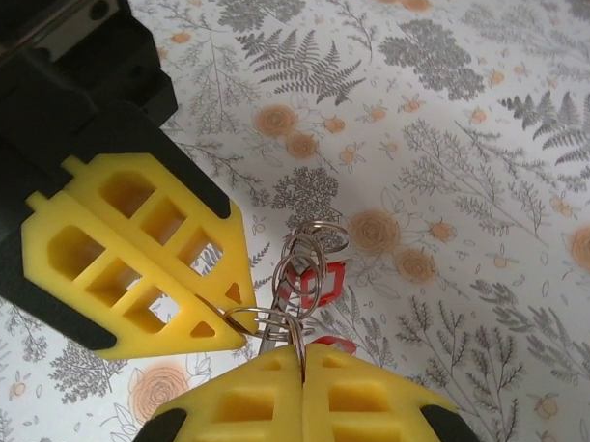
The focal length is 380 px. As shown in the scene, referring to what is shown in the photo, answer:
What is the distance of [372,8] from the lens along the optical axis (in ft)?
1.448

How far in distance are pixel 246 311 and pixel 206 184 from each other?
38 mm

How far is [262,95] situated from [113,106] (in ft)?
1.007

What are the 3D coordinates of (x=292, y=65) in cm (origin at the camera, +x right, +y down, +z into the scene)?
(-0.3, -16.7, 40.1)

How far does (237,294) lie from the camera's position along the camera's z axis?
11.0 cm

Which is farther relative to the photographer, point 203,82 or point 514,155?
point 203,82

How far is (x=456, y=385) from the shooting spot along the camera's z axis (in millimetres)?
247

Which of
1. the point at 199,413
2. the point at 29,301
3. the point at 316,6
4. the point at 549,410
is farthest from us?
the point at 316,6

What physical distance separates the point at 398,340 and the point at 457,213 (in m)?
0.117

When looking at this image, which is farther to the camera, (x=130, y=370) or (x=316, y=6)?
(x=316, y=6)

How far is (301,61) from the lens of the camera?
0.404 metres

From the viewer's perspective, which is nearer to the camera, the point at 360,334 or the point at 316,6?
the point at 360,334

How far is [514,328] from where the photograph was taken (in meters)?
0.262

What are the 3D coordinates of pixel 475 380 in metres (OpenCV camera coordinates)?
(0.120, 0.106, 0.247)

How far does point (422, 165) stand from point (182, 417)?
31.1cm

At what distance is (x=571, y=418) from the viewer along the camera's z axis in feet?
0.768

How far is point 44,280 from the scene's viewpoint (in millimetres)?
86

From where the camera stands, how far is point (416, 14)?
1.414ft

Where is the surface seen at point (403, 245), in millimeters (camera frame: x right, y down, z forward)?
(85, 19, 296)

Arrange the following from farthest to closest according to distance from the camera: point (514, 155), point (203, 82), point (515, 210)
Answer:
point (203, 82) → point (514, 155) → point (515, 210)

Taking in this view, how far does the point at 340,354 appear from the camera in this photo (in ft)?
0.267

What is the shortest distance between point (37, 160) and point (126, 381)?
22.1 centimetres
